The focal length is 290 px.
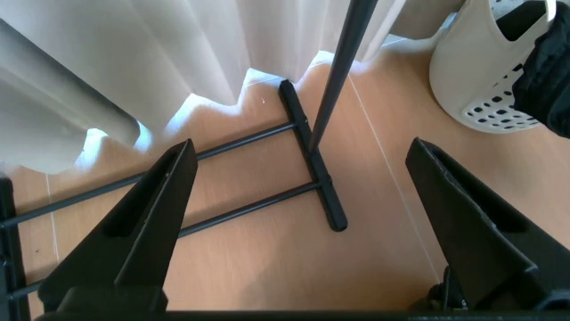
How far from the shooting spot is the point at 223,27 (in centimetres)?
53.7

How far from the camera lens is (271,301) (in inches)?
26.37

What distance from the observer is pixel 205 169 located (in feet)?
2.451

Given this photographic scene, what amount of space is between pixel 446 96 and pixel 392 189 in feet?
0.921

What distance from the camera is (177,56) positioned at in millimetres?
568

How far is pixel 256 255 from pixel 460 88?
0.626 metres

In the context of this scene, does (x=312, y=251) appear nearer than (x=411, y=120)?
Yes

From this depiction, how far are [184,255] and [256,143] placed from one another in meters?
0.329

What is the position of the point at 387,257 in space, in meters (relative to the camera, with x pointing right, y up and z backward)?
(0.252, -0.232, -0.695)

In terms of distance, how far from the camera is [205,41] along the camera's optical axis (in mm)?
496

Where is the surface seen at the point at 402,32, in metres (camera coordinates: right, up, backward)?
(0.328, 0.352, -0.798)

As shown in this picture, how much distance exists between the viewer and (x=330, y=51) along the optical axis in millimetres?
801

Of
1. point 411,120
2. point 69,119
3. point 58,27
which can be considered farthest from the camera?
point 411,120

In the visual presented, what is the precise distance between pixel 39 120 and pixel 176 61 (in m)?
0.314

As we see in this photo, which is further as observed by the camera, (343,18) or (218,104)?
(218,104)

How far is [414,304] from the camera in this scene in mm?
661

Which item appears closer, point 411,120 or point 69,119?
point 69,119

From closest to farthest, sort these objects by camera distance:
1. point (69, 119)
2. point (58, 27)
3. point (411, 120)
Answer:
point (58, 27)
point (69, 119)
point (411, 120)

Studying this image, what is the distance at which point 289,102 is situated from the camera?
768mm

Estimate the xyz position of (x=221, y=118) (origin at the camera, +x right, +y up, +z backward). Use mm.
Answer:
(-166, 114, -790)

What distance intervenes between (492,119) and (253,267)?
0.659 meters

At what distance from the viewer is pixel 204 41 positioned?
49.5cm

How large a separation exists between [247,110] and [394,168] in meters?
0.418
